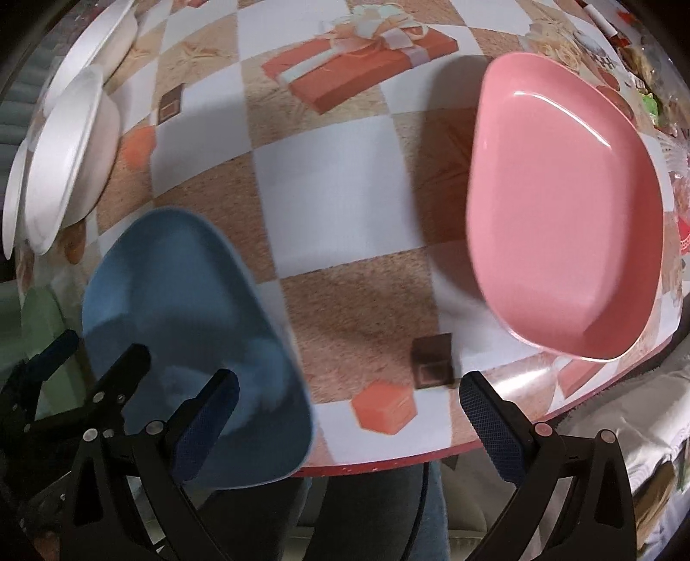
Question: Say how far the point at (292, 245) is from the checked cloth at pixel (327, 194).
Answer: 3.0 cm

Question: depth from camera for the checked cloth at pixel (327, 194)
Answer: 11.9 cm

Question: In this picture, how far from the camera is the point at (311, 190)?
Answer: 11.9 cm

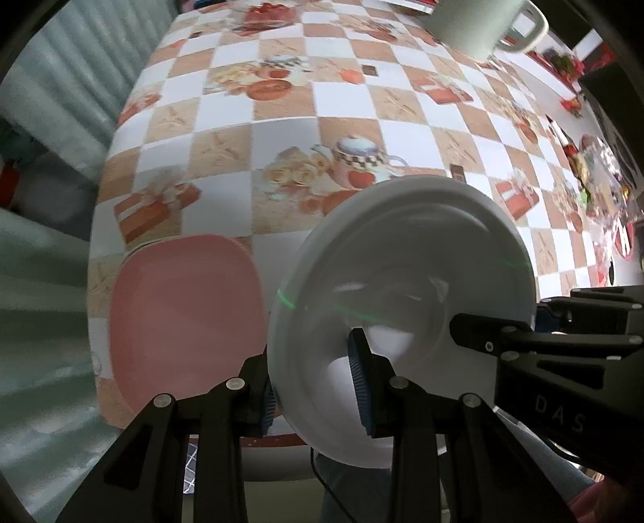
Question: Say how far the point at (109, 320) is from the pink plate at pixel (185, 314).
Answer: 6.9 cm

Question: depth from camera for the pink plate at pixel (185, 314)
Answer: 16.1 cm

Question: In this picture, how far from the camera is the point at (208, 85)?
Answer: 20.2 cm

